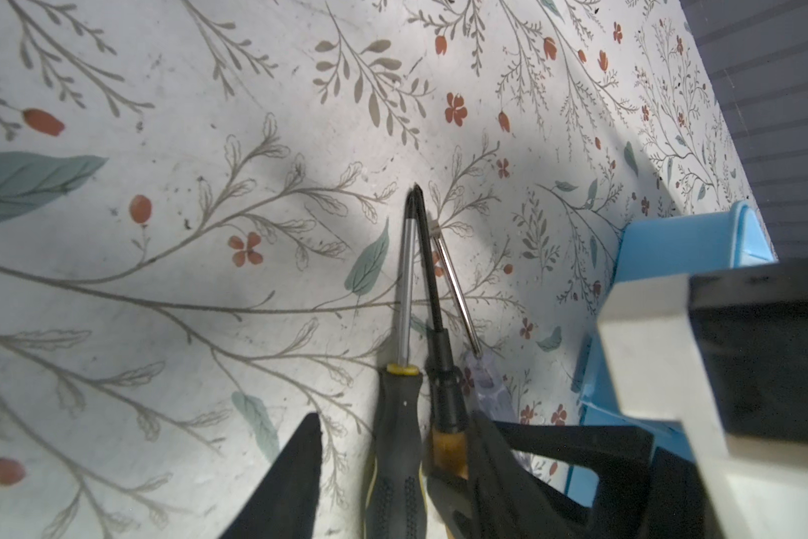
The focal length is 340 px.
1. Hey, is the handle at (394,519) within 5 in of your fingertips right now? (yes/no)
Yes
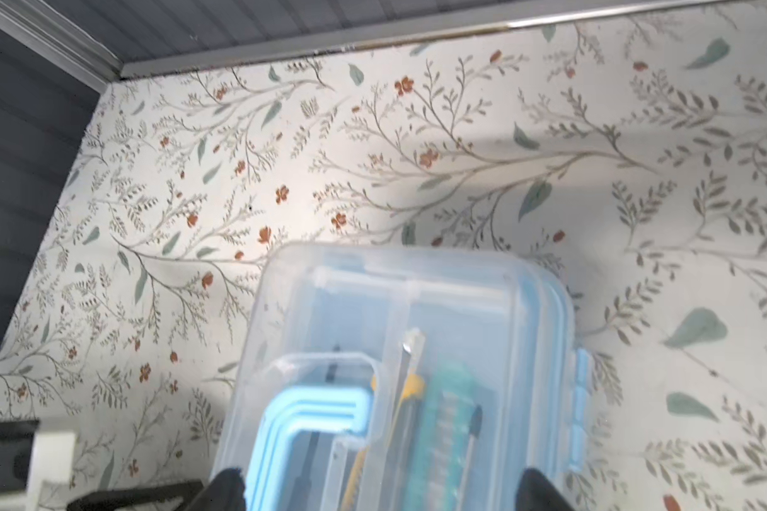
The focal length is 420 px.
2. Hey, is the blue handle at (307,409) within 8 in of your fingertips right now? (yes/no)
Yes
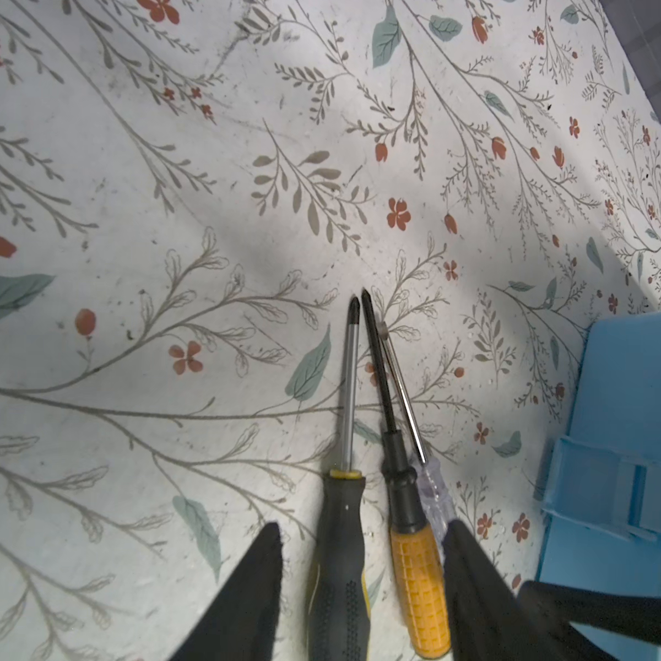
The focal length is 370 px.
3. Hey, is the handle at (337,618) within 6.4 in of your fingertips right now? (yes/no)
Yes
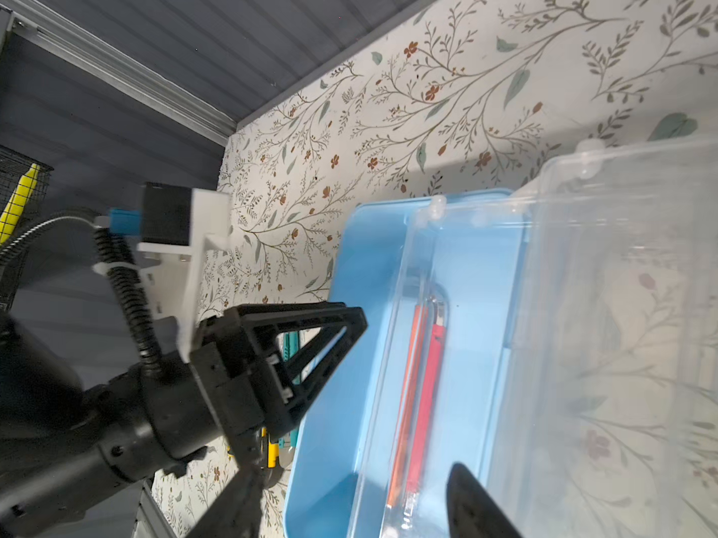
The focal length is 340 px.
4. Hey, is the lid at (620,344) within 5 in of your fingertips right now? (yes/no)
No
